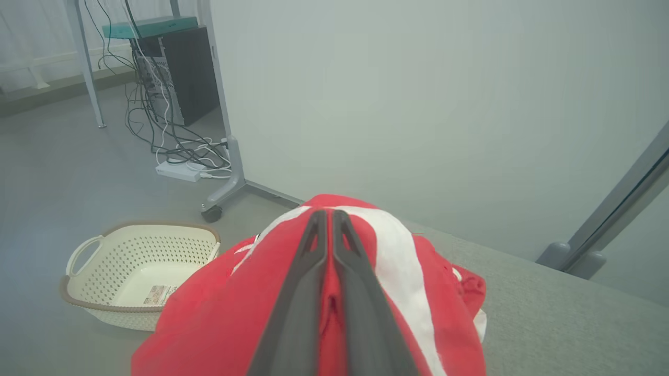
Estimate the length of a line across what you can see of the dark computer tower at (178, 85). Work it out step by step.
Real size ≈ 41.0 cm
Opposite edges: (168, 33), (186, 125)
Apparent size = sqrt((186 - 168)^2 + (125 - 33)^2) = 94 px
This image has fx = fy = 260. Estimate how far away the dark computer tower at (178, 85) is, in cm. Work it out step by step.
Depth = focal length * real size / apparent size = 260 * 41.0 / 94 = 113.4 cm
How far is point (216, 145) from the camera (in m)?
1.133
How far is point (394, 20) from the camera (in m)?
0.463
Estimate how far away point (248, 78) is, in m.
0.666
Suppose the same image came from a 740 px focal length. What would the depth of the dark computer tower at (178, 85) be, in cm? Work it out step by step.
Depth = focal length * real size / apparent size = 740 * 41.0 / 94 = 322.8 cm
